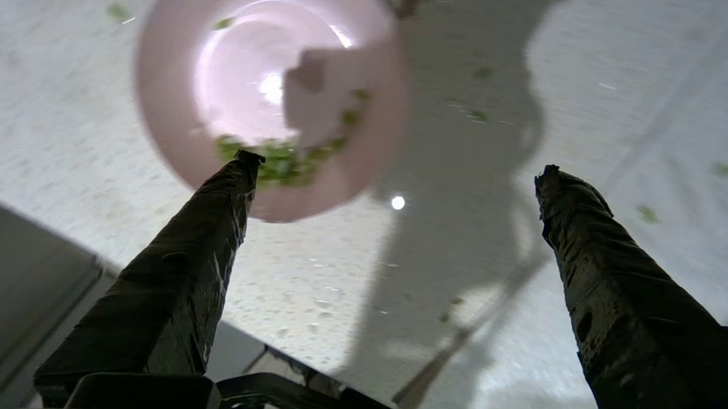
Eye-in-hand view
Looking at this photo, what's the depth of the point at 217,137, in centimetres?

approx. 22 cm

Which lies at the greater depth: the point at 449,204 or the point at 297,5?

the point at 449,204

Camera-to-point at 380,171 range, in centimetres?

approx. 24 cm

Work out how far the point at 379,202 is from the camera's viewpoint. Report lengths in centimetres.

approx. 26 cm

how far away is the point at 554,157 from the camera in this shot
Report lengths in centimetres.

approx. 26 cm

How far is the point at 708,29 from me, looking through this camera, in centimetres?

approx. 23 cm

